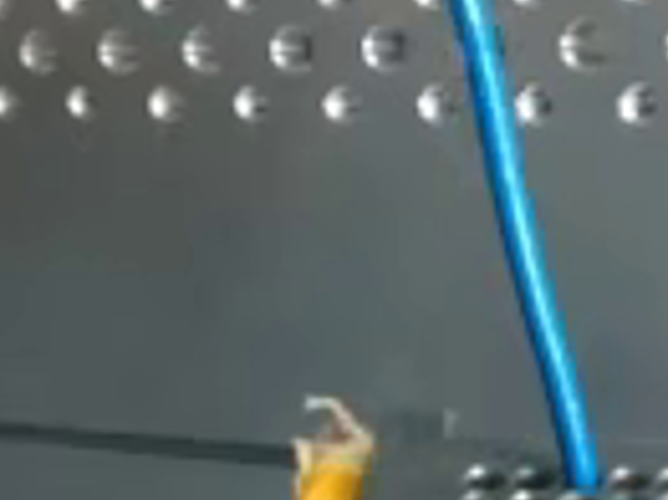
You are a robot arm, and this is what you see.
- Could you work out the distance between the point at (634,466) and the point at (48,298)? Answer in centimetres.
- 23.7 centimetres
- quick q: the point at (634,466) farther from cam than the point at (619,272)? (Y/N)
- N
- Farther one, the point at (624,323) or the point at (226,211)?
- The point at (226,211)
